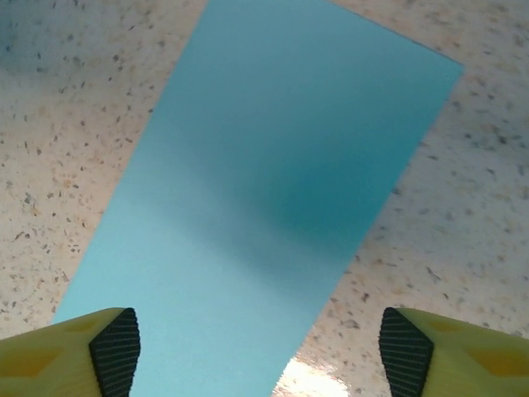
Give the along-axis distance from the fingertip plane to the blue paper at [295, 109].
0.072 m
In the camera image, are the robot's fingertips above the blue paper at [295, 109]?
no
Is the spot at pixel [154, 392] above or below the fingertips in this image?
below
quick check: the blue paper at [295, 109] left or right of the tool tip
right
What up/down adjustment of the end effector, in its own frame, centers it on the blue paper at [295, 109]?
0.037 m up
